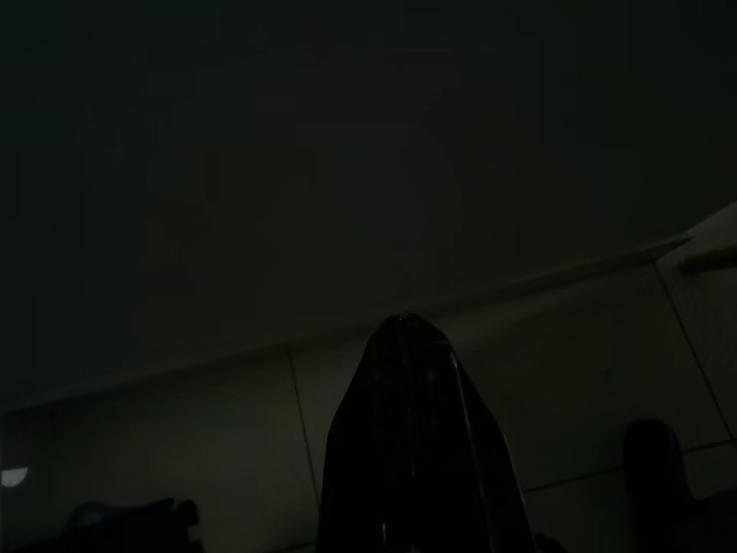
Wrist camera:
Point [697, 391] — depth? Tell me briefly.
26.9 inches, roughly.
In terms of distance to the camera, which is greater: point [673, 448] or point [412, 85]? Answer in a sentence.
Point [673, 448] lies farther out.
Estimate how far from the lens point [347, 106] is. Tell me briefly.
About 10.5 inches.
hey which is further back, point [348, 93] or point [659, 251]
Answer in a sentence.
Point [659, 251] is more distant.
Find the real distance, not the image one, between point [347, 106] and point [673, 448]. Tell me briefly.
Approximately 26.4 inches.
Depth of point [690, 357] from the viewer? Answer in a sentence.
I'd say 27.4 inches.
